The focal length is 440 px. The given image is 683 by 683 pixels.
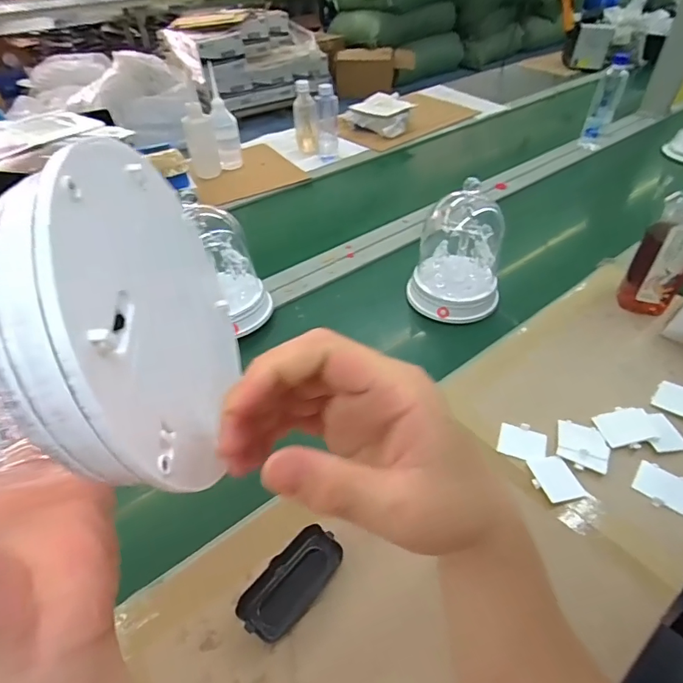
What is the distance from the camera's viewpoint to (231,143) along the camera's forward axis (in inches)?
46.73

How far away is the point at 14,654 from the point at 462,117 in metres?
1.71

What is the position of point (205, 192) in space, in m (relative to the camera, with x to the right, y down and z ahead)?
(-0.357, -0.390, 1.182)

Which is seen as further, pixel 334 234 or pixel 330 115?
pixel 334 234

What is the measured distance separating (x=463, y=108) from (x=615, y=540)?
1480 millimetres

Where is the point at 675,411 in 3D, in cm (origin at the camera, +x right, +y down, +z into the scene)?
(43.6, 9.2, 57.0)

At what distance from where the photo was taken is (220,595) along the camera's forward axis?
0.43 meters

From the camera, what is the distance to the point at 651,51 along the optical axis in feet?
6.25

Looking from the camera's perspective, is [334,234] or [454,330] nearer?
[454,330]

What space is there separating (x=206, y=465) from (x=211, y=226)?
1.911 ft

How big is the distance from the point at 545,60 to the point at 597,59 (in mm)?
276

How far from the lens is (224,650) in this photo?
1.298 ft

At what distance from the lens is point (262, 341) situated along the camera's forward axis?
73.7cm

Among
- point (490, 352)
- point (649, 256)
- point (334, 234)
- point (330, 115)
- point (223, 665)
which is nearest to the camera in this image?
point (223, 665)

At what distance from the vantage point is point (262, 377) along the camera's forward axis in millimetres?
174

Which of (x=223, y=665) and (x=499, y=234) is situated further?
(x=499, y=234)

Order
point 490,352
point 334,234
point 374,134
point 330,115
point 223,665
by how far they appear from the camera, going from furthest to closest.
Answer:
point 334,234
point 374,134
point 330,115
point 490,352
point 223,665

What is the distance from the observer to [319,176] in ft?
3.95

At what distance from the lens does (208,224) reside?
705mm

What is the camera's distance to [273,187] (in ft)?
4.00

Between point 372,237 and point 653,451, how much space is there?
2.015 ft

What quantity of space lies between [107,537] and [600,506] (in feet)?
1.63

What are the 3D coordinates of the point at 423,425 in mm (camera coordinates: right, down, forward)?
(35, 35, 184)
